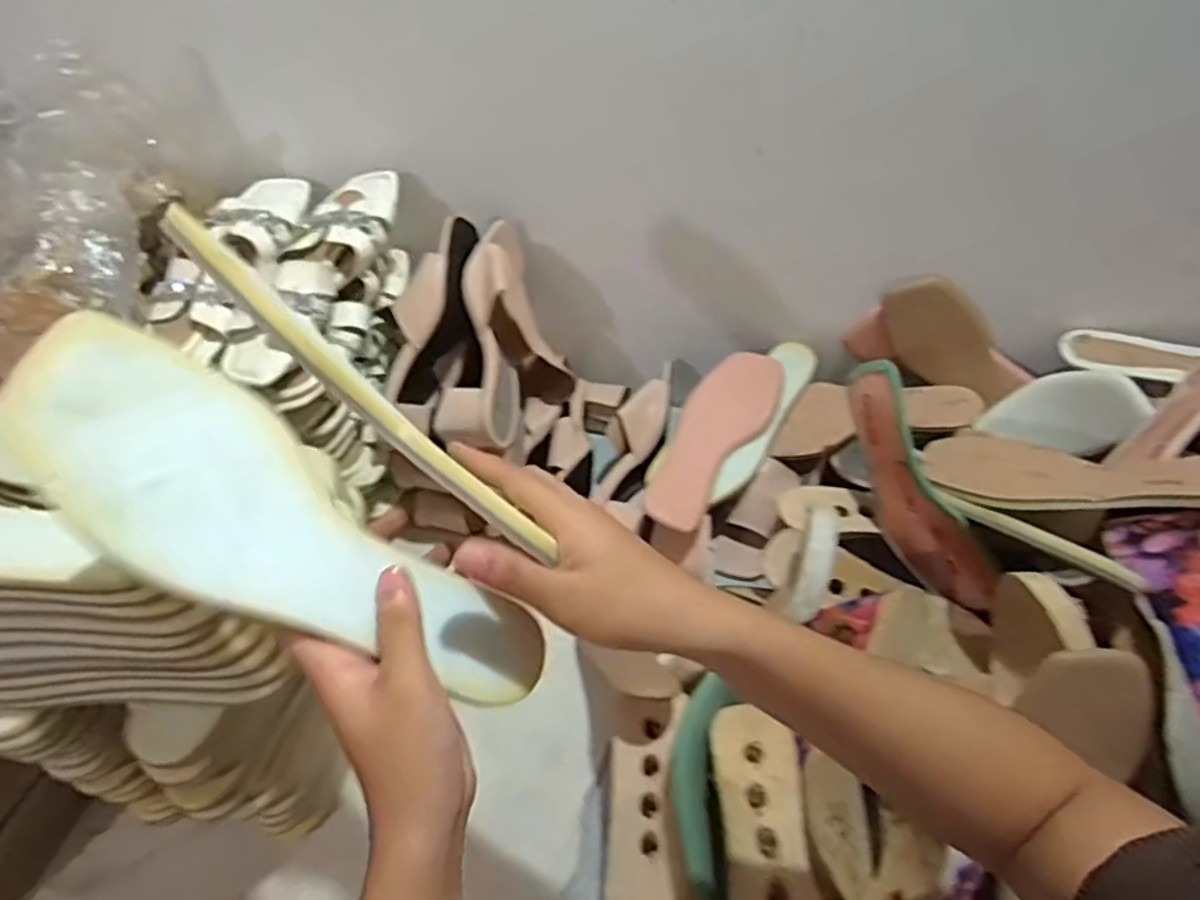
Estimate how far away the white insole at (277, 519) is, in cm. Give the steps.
Edges: (14, 366), (519, 700)
Real size ≈ 26.1 cm
Size in the image = √((519 - 14)² + (700 - 366)²) = 605 px
Focal length ≈ 740 px
Depth = focal length × real size / size in the image = 740 × 26.1 / 605 = 31.9 cm
